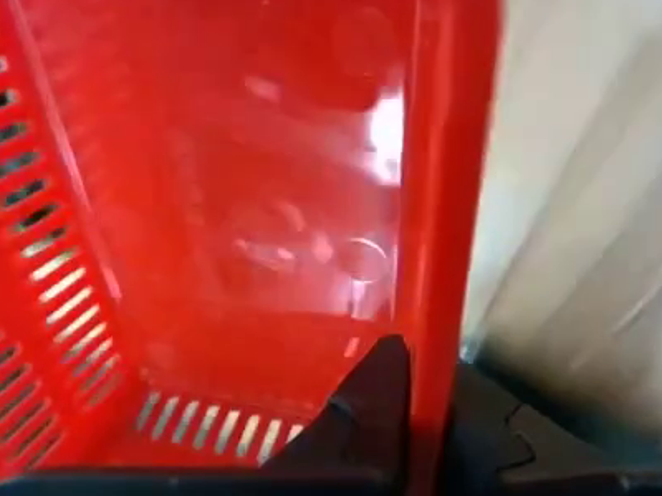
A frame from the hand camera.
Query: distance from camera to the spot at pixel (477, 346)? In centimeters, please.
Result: Around 28.0 centimeters.
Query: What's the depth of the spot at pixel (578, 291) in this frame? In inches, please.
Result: Around 9.4 inches.
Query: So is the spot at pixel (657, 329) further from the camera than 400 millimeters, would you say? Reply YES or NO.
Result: NO.
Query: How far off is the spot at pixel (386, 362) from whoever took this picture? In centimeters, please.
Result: Around 8.7 centimeters.
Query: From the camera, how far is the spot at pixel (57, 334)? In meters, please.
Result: Around 0.190 meters.
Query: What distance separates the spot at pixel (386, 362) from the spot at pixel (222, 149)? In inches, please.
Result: Around 4.2 inches.
